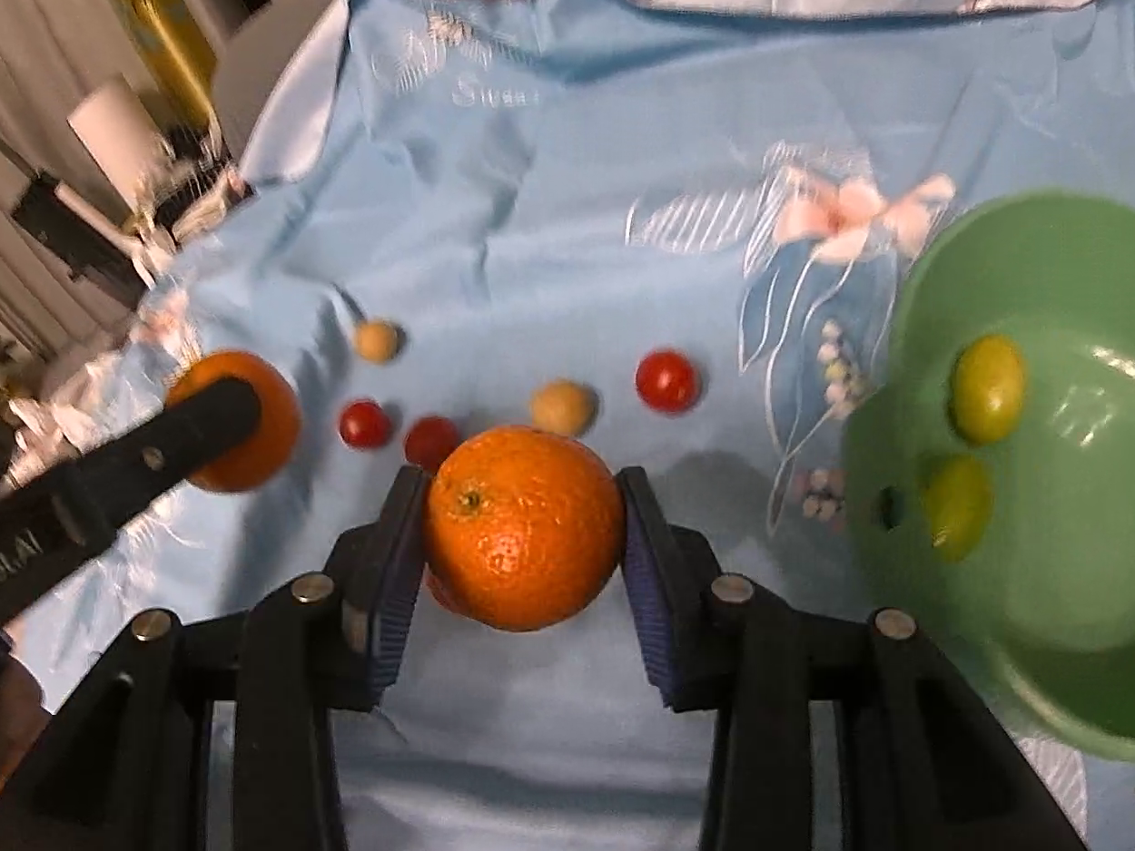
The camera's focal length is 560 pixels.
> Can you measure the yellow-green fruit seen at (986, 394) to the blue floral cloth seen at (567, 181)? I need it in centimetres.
Measured point to point, the yellow-green fruit seen at (986, 394) and the blue floral cloth seen at (567, 181) are 29.4 centimeters apart.
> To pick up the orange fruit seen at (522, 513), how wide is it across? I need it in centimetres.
For the orange fruit seen at (522, 513), the width is 3.8 centimeters.
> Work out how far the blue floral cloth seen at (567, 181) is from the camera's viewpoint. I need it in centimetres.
From the viewpoint of this photo, the blue floral cloth seen at (567, 181) is 37.6 centimeters away.
